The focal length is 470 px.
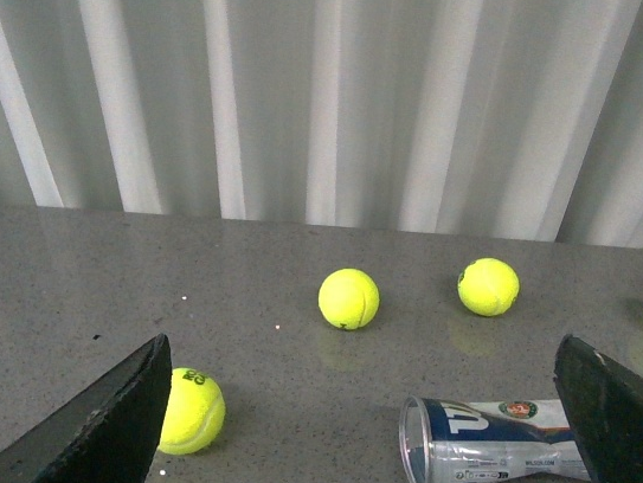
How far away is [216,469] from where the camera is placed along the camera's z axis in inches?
14.65

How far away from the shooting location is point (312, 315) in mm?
554

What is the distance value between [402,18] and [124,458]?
63.6 centimetres

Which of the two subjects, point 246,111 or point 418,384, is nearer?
point 418,384

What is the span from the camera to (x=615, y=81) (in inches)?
25.19

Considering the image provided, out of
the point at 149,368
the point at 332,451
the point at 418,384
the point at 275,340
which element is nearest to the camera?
the point at 149,368

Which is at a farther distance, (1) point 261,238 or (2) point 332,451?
(1) point 261,238

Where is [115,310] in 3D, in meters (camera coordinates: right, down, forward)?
(-0.238, 0.080, 0.540)

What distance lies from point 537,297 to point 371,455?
338 mm

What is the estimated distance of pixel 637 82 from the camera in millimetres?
638

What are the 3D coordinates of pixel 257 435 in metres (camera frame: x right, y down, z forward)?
(-0.056, 0.168, 0.404)

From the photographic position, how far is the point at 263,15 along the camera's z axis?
61.3 centimetres

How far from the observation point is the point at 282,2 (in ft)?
1.994

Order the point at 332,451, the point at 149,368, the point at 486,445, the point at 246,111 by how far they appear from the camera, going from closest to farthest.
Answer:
the point at 149,368 < the point at 486,445 < the point at 332,451 < the point at 246,111

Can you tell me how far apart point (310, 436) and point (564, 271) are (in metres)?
0.463

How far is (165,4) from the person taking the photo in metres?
0.616

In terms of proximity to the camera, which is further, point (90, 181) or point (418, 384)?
point (90, 181)

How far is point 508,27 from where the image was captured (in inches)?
23.95

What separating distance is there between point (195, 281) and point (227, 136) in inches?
8.56

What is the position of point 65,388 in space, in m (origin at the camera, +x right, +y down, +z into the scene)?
(-0.240, 0.139, 0.435)

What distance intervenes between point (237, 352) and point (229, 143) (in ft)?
1.067

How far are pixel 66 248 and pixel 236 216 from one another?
9.78 inches

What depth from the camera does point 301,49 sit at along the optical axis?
2.074 ft
